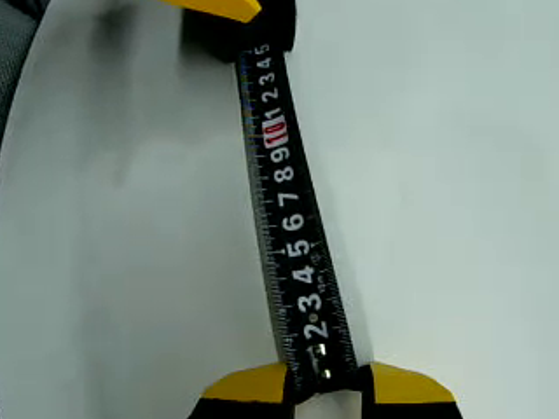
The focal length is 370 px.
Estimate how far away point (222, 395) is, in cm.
8.0
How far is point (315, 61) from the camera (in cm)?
18.1
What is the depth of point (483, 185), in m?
0.151
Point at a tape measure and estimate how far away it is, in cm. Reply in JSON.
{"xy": [308, 311], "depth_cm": 11.1}
